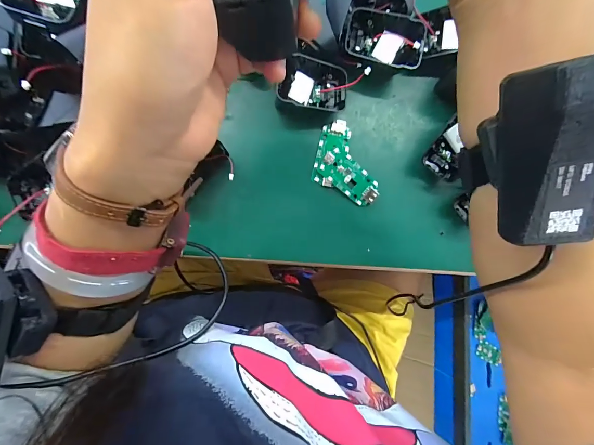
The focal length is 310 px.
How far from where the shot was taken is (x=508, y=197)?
0.130 m

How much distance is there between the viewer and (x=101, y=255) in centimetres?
14.7

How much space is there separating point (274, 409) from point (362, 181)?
0.717 feet

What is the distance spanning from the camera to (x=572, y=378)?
157 mm

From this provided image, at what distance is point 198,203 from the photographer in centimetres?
29.4

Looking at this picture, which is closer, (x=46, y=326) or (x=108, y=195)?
(x=108, y=195)

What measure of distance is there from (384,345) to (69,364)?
39.3 centimetres

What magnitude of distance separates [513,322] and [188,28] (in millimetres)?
222

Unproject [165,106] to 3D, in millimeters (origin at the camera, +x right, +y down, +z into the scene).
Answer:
(-46, -40, 108)

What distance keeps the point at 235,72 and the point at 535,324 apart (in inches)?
8.49

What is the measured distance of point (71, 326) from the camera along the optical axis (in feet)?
0.565

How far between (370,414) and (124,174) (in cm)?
19.0

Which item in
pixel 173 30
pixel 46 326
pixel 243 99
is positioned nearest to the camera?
pixel 173 30

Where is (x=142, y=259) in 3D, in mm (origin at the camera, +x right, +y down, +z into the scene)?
(-82, 20, 165)

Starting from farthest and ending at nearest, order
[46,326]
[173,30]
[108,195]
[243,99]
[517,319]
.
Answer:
[243,99]
[517,319]
[46,326]
[108,195]
[173,30]

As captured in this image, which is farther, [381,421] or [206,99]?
[381,421]

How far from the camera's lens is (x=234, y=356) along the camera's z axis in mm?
172

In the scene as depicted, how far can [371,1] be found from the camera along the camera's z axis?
0.299 meters

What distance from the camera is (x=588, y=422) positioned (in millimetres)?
150

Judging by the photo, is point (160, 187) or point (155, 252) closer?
point (160, 187)

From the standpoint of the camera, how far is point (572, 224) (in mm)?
120

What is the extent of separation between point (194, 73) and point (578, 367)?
0.735ft

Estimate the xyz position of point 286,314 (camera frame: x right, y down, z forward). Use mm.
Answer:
(-11, 103, 346)
